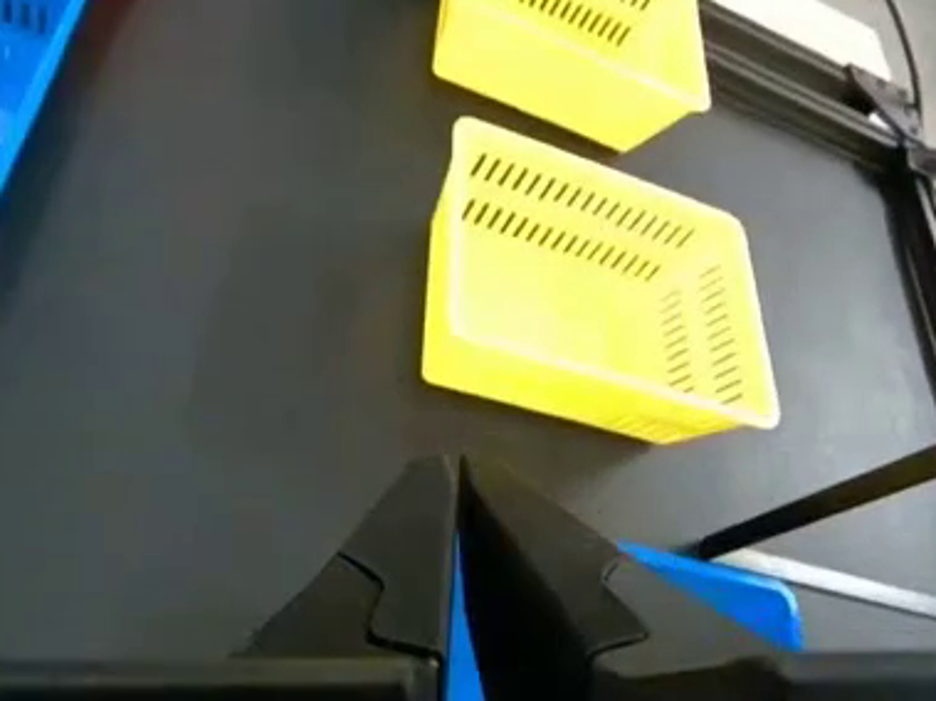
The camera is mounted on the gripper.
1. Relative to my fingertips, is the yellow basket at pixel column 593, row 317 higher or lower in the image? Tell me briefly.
In the image, the yellow basket at pixel column 593, row 317 appears higher than the fingertips.
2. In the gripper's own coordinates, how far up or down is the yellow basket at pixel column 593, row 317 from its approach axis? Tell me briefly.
The gripper should go 2.4 inches down.
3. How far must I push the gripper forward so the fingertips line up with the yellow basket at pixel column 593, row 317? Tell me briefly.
11.1 inches more.
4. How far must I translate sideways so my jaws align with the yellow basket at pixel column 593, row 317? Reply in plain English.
Roughly 3.4 inches right for the yellow basket at pixel column 593, row 317.
